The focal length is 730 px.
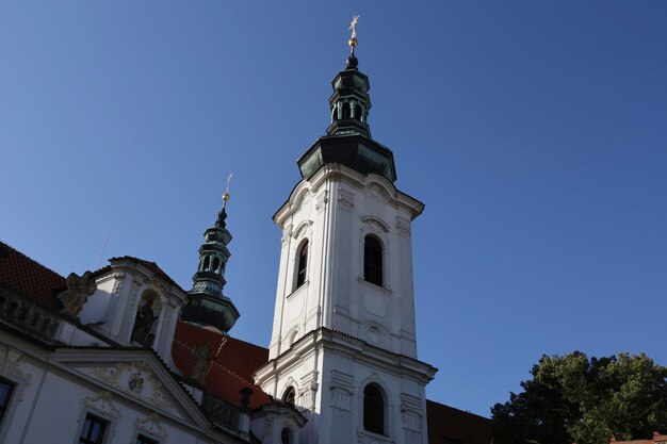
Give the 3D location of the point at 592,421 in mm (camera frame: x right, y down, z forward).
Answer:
(7582, 5823, 21250)

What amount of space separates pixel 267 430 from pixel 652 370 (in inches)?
481

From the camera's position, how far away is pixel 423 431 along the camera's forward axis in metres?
22.0

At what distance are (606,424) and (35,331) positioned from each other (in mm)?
15832

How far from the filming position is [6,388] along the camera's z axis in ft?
41.8

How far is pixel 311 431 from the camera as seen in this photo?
1992 centimetres

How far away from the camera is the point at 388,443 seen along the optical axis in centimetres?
2100

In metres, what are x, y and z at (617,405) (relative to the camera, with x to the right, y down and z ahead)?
(8.33, 5.38, 21.33)

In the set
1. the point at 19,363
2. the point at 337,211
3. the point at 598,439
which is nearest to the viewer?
the point at 19,363

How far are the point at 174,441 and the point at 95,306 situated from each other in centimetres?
354

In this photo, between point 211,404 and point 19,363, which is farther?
point 211,404

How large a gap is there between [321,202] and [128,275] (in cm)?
1031

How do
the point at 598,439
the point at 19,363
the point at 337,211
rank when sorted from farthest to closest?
the point at 337,211 → the point at 598,439 → the point at 19,363

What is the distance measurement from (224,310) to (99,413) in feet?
75.1

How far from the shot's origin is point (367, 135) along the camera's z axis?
29875mm

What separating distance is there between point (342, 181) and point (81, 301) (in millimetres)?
12785

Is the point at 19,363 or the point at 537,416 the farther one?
the point at 537,416

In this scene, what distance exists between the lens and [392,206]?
2719cm

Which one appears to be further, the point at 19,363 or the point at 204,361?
the point at 204,361

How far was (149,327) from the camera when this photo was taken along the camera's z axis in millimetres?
16969

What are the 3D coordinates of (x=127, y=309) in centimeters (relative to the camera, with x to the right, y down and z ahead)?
(-464, 197, 1636)

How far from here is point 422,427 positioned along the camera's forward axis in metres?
22.0

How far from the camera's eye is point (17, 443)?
40.9 feet
